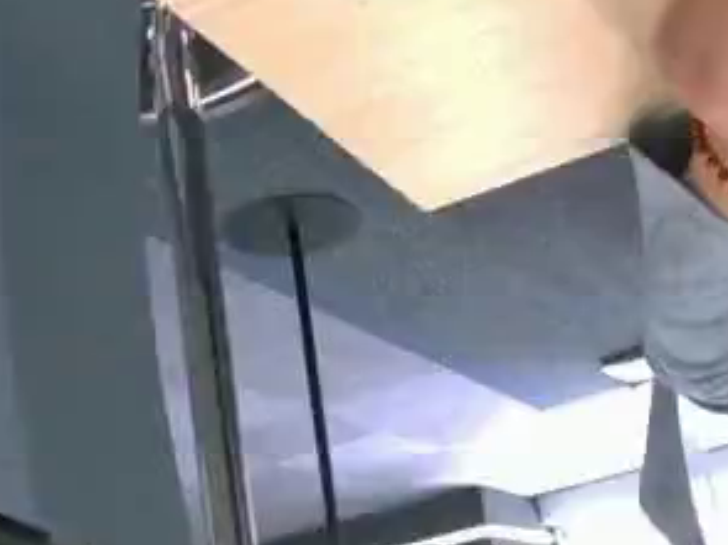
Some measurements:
Is the surface at x=166, y=528 farther from the camera than the surface at x=408, y=531? True or false?
False
I need to know: is the surface at x=183, y=215 nearer the camera than the surface at x=117, y=385 is? True or false?
False
Who's farther from the camera here, the surface at x=576, y=1 or the surface at x=109, y=415? Reply in plain English.
I think the surface at x=109, y=415.
Could you work out the distance between the surface at x=576, y=1 and the surface at x=166, y=528? Reply in plain English.
Just about 80.6 centimeters.
